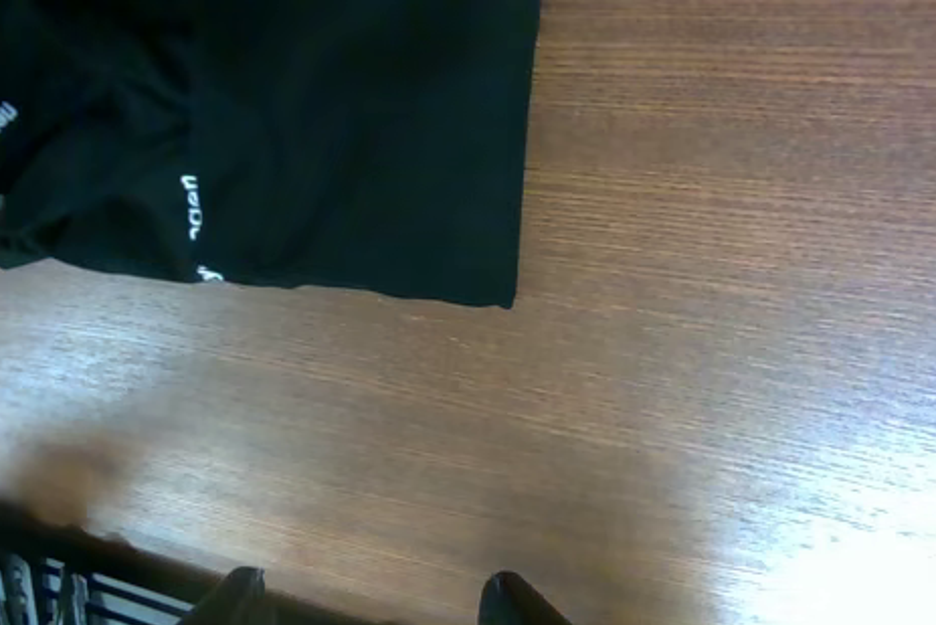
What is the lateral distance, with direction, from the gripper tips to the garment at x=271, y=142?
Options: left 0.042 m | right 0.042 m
left 0.042 m
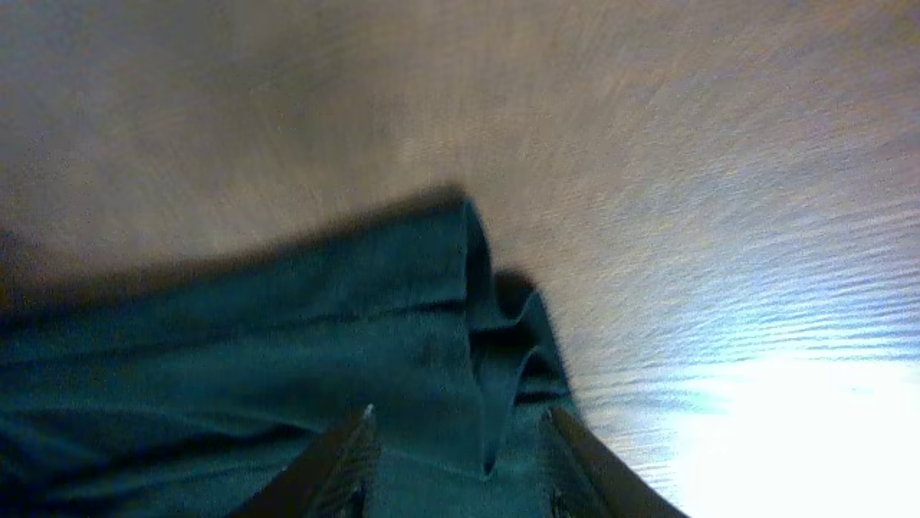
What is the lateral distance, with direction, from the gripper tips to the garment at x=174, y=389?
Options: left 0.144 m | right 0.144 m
left 0.144 m
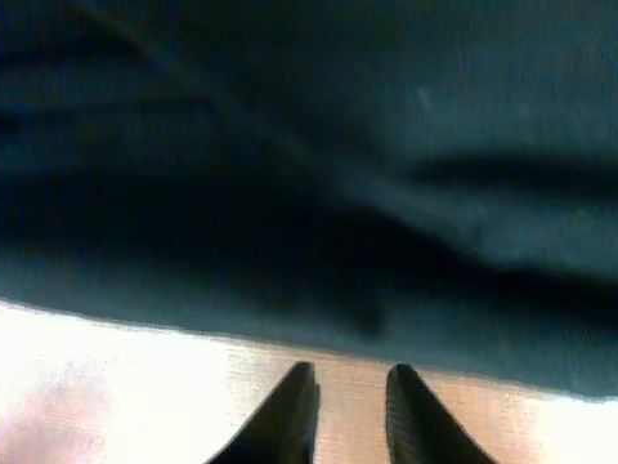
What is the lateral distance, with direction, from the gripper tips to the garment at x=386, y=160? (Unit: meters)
Right 0.010 m
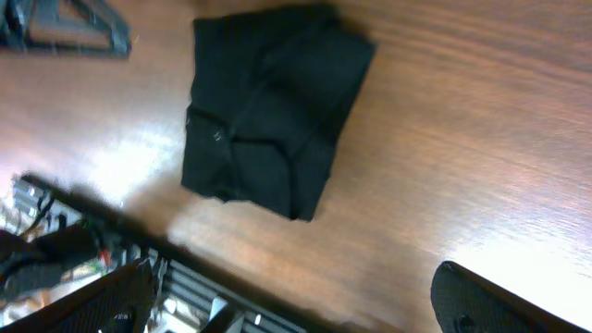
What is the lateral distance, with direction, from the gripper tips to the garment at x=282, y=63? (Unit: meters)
Left 0.011 m
